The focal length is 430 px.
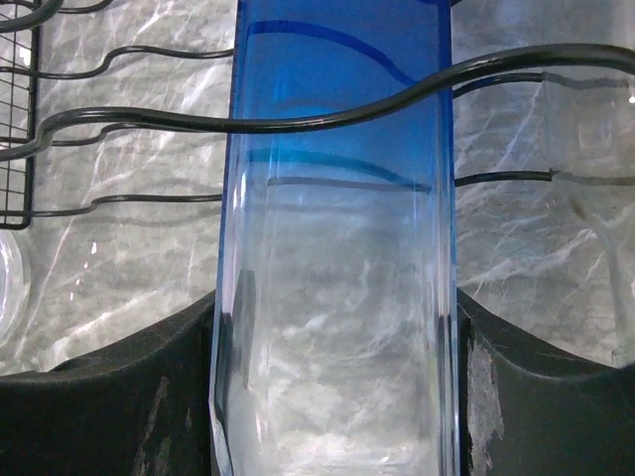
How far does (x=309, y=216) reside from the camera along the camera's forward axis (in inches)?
4.82

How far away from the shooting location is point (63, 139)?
0.271 m

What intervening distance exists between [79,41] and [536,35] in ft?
0.844

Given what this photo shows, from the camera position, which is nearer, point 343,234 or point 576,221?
point 343,234

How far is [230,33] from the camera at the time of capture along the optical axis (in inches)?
9.17

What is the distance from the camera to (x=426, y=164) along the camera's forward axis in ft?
0.392

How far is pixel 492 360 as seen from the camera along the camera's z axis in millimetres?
75

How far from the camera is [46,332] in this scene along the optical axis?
0.866 feet

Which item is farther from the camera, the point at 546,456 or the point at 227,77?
the point at 227,77

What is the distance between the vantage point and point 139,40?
0.838ft

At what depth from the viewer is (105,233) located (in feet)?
0.832

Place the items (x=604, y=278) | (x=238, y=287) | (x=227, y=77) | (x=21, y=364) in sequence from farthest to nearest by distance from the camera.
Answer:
1. (x=21, y=364)
2. (x=227, y=77)
3. (x=604, y=278)
4. (x=238, y=287)

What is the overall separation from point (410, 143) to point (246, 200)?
0.048 m

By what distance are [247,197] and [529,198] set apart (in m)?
0.121

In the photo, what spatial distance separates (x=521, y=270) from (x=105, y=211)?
222 mm

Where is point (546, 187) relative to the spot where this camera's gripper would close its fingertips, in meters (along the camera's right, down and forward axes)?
(0.086, -0.039, 0.022)

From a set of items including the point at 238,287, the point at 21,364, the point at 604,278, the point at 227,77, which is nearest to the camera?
the point at 238,287

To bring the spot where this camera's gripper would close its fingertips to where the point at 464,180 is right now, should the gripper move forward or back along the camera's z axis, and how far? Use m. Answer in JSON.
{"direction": "forward", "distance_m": 0.035}

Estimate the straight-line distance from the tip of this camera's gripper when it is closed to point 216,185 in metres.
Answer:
0.111

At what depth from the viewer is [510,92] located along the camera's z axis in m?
0.179

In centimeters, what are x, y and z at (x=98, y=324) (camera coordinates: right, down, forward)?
(-12.0, 4.8, 25.1)

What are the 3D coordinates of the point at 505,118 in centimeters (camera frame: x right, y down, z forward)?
(8.2, -5.2, 17.9)

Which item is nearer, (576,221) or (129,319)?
(576,221)

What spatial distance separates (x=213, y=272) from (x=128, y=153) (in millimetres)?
88

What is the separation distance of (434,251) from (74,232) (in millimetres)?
224

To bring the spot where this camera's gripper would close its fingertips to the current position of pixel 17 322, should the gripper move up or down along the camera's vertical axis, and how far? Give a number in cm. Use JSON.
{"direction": "down", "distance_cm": 3.2}

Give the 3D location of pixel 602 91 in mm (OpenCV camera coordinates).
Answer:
(115, -59, 162)
